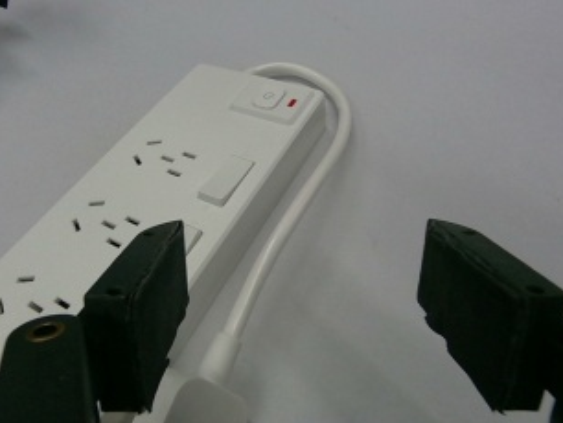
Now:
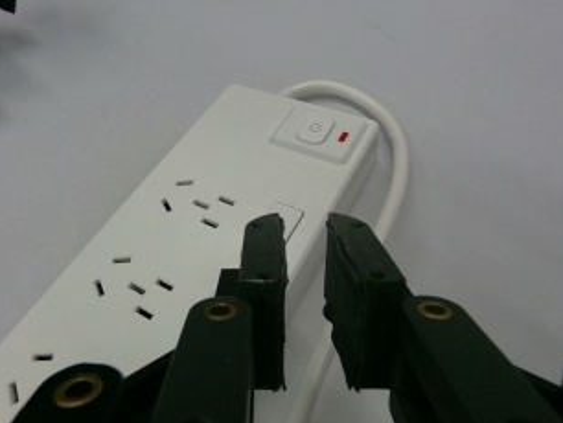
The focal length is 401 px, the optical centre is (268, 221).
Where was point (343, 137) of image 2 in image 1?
[291, 103]
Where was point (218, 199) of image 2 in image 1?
[182, 154]
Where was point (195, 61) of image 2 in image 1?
[172, 49]
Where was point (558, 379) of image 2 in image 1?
hidden
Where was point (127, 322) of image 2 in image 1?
[99, 251]
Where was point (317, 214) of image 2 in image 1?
[265, 163]
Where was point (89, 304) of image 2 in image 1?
[67, 238]
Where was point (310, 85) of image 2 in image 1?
[271, 66]
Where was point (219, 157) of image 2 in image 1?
[185, 121]
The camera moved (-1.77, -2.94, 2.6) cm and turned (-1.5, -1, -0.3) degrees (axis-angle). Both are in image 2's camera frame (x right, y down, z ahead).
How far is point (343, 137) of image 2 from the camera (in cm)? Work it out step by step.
Match in image 1: (291, 103)
Lens distortion: small
With the camera's turn undone = (291, 103) rotated by (1.5, 1, 0.3) degrees = (299, 91)
Parallax in y = 91 - 137 = -46 px
Pixels from centre = 91 - 221 = -130 px
Depth = (focal length × move down - pixels from centre × move ahead) / parallax = (401 × (-2.94) - (-130) × 2.6) / (-46) = (-1178.94 - (-338)) / (-46) = -840.94 / (-46) = 18.3 cm
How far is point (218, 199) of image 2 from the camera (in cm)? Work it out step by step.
Match in image 1: (182, 154)
Lens distortion: small
With the camera's turn undone = (182, 154) rotated by (1.5, 1, 0.3) degrees = (189, 143)
Parallax in y = 143 - 199 = -56 px
Pixels from centre = 143 - 221 = -78 px
Depth = (focal length × move down - pixels from centre × move ahead) / parallax = (401 × (-2.94) - (-78) × 2.6) / (-56) = (-1178.94 - (-202.8)) / (-56) = -976.14 / (-56) = 17.4 cm
